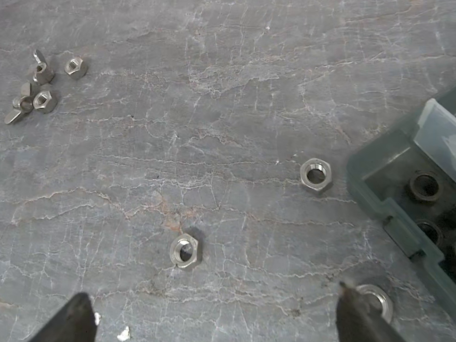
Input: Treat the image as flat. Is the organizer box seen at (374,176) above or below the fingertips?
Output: above
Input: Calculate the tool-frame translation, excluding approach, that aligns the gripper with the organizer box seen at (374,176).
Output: 5.0 inches right and 2.1 inches down
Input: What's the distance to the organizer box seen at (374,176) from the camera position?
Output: 9.7 inches
